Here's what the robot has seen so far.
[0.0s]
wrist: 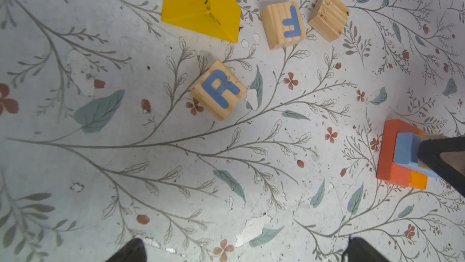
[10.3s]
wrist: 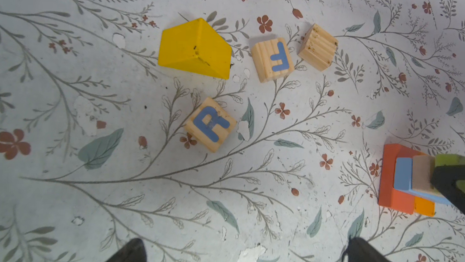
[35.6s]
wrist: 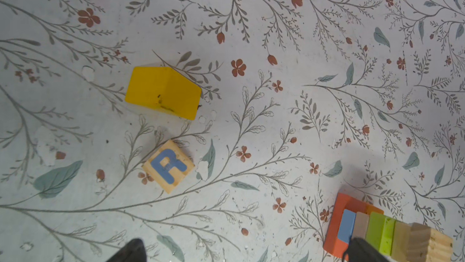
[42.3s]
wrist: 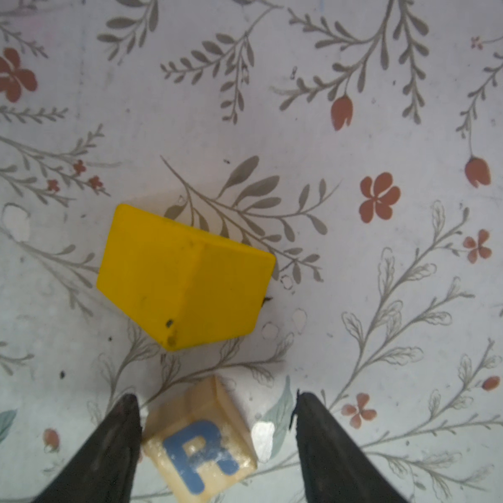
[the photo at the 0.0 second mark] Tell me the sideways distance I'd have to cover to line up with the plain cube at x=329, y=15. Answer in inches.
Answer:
3 in right
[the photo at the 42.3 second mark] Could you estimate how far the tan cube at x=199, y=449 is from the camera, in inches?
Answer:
4 in
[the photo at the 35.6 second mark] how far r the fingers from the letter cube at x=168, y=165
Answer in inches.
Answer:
4 in
